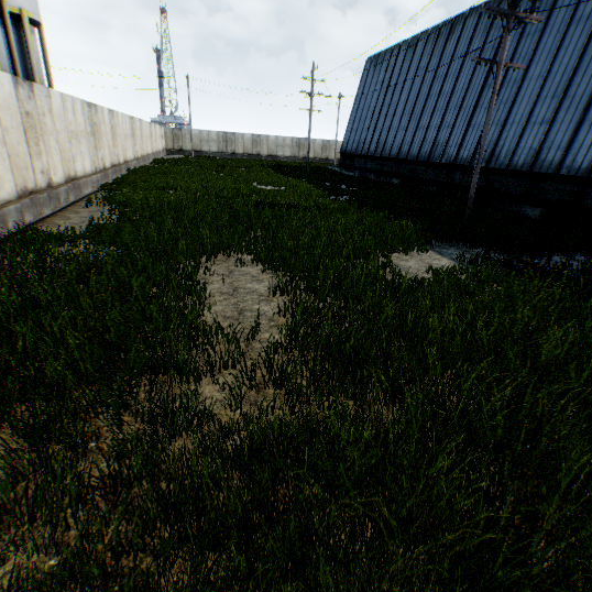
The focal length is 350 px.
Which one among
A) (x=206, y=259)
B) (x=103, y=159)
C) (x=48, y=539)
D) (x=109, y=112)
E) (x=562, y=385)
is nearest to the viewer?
(x=48, y=539)

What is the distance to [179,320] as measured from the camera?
5.24 meters

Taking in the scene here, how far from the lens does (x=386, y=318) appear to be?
5.15 m

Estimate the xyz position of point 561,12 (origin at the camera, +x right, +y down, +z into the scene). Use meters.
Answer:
(12.80, -13.65, 15.80)

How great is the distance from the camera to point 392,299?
5.92m

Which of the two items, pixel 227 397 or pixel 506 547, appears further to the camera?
pixel 227 397

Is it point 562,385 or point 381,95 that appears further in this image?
point 381,95

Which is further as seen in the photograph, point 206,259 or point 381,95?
point 381,95

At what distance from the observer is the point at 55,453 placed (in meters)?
3.08

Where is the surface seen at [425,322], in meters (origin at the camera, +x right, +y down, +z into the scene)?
(1.87, 0.38, 4.96)

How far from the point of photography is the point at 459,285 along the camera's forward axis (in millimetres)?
6890

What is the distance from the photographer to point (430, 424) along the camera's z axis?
10.8ft

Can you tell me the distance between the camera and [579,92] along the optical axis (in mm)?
14493

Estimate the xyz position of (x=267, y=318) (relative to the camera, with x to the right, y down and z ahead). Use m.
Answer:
(-0.44, 0.35, 5.74)

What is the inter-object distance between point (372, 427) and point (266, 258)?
5397mm

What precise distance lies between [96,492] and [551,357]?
16.4 feet

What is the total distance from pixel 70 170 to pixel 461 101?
2182 cm

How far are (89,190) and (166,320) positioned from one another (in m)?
13.1

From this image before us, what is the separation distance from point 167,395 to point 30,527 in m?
1.46

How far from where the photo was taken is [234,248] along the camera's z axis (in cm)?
869

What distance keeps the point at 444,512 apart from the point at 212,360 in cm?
313

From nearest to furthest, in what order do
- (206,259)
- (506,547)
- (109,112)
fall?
(506,547)
(206,259)
(109,112)

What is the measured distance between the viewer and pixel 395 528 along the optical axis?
2.28 metres
